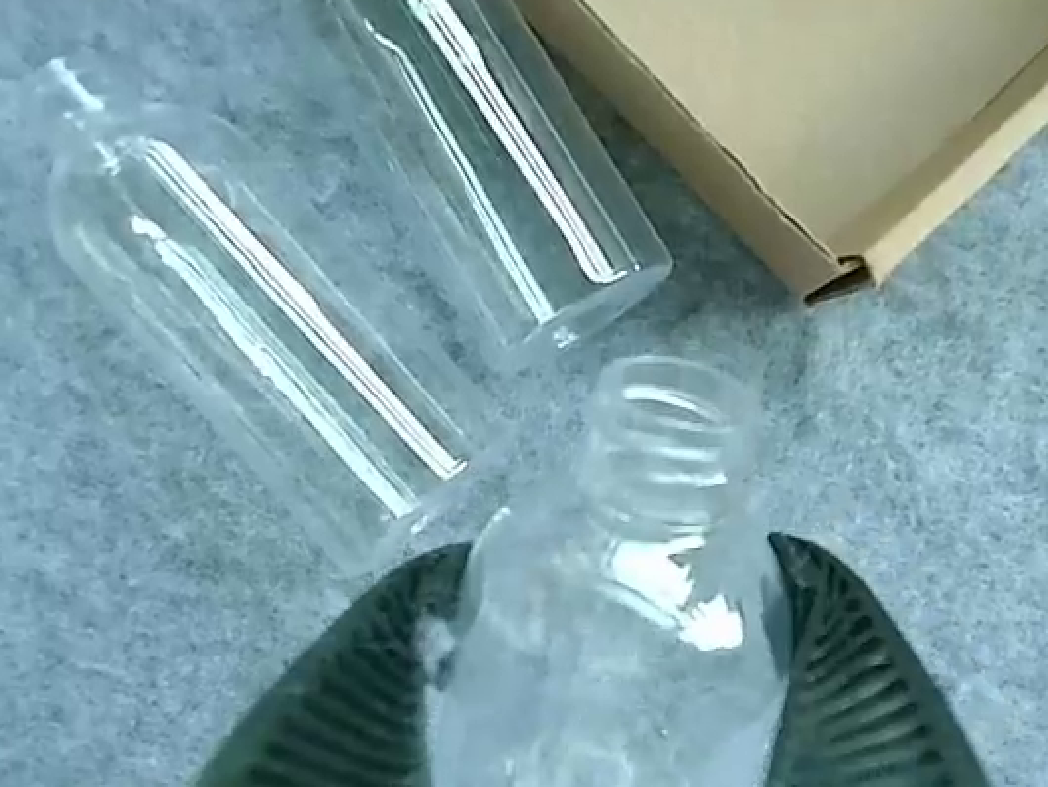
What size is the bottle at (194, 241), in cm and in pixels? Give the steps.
Real size ≈ 12.6 cm
Opposite edges: (42, 72), (434, 507)
Size in pixels = √((434 − 42)² + (507 − 72)²) = 586 px
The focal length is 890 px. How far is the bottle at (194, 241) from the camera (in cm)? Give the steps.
Depth = focal length × real size / size in pixels = 890 × 12.6 / 586 = 19.1 cm
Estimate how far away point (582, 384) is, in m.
0.198
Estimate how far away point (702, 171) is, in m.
0.183
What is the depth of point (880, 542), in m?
0.202
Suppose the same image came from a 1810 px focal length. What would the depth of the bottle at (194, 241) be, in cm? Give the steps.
Depth = focal length × real size / size in pixels = 1810 × 12.6 / 586 = 38.9 cm
